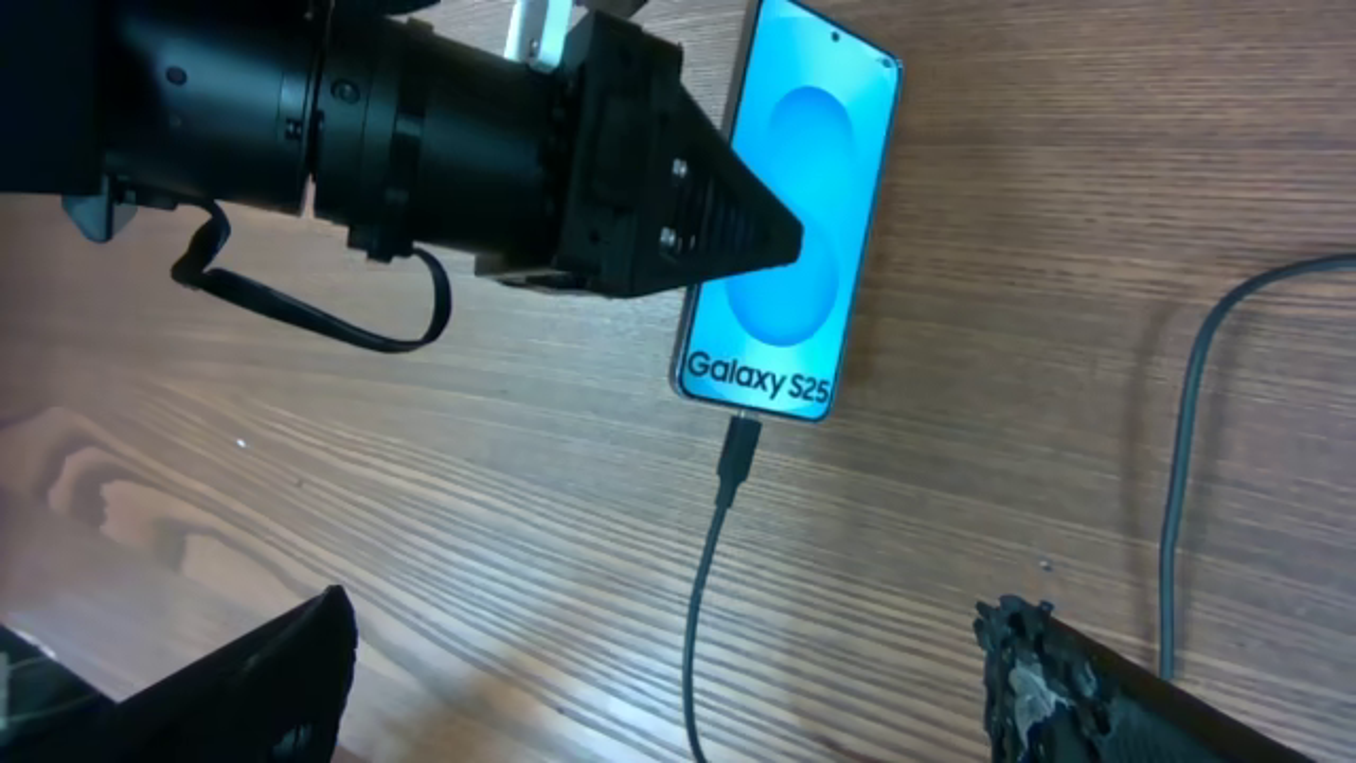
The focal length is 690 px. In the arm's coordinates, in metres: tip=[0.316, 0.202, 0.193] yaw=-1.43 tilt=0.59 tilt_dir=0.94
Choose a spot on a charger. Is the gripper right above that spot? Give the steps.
Charger: at (736, 454)
Where the gripper would land: (893, 452)
Offset right in the image ≈ -0.063 m
Offset up in the image ≈ -0.003 m
Image right, in the arm's axes = (cos(yaw), sin(yaw)) = (cos(-1.43), sin(-1.43)) = (0.140, -0.990)
Image up, in the arm's axes = (-sin(yaw), cos(yaw)) = (0.990, 0.140)
Move = offset right × image right + offset up × image up = -0.063 × (0.140, -0.990) + (-0.003) × (0.990, 0.140) = (-0.012, 0.062) m
Goal = tip + move = (0.316, 0.202) + (-0.012, 0.062) = (0.304, 0.264) m
Length of the move = √((-0.012)² + 0.062²) = 0.063 m
Lined up (within 0.02 m)? 0.063 ≥ 0.02, so no
